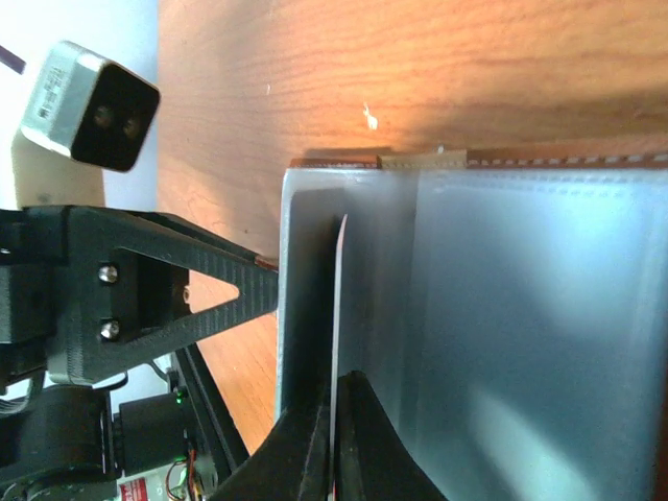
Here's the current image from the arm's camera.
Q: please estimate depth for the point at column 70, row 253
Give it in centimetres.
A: Around 14.4cm.
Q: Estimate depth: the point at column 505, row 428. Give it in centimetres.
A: Around 8.7cm.
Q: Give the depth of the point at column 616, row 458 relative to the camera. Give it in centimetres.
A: Around 6.8cm.
